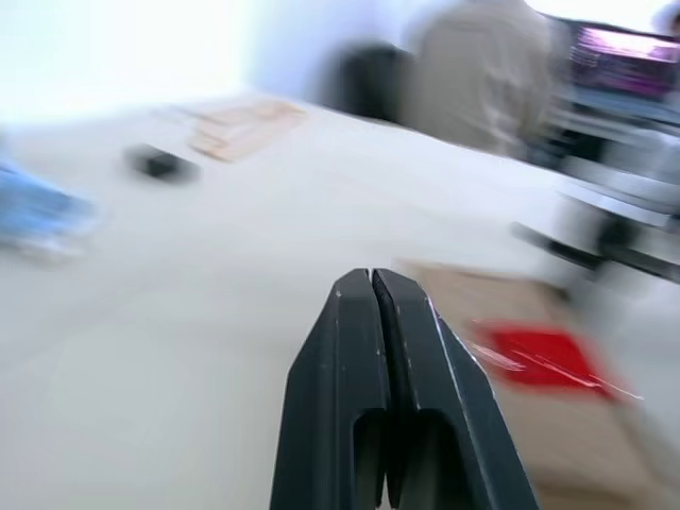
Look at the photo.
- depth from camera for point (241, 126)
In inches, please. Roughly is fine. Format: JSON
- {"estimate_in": 28}
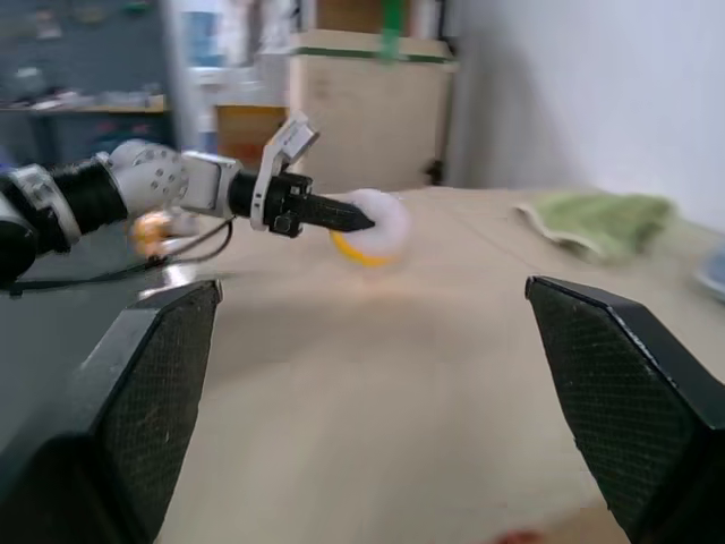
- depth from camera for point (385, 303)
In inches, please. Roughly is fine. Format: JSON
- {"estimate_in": 17}
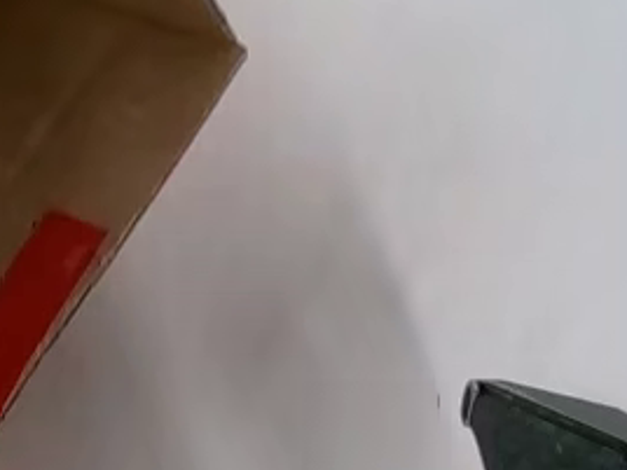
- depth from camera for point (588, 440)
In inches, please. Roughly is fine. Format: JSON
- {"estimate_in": 3}
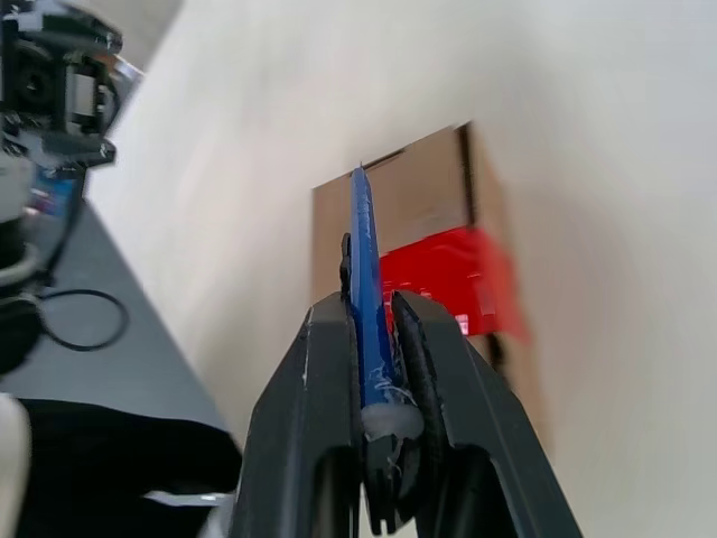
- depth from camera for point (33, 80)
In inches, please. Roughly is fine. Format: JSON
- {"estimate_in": 8}
